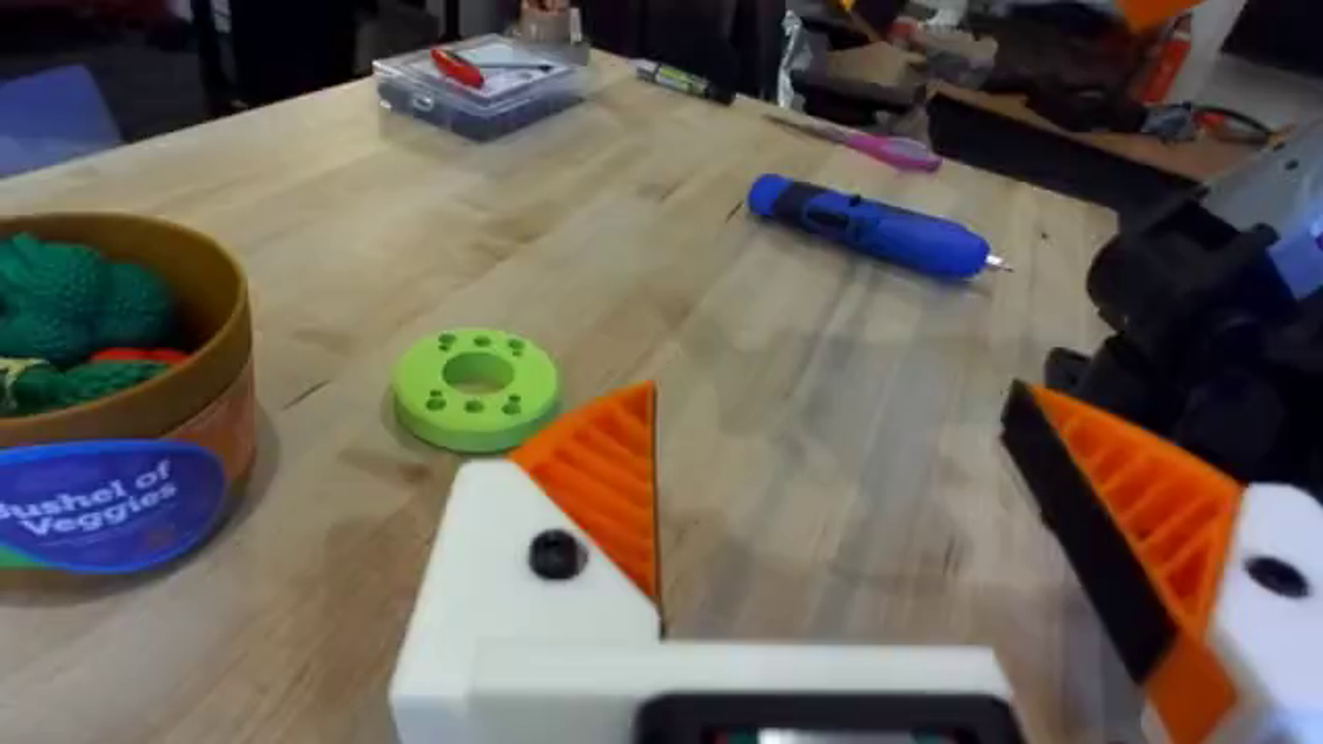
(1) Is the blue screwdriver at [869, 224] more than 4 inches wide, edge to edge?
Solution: No.
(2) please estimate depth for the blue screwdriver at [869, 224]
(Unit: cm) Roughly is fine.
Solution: Around 63 centimeters.
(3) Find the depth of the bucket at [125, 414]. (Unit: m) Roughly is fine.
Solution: Around 0.25 meters.
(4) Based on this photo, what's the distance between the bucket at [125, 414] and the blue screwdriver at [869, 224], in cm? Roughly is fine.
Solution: Around 54 centimeters.
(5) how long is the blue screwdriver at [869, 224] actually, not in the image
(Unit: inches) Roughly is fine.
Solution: Around 8 inches.
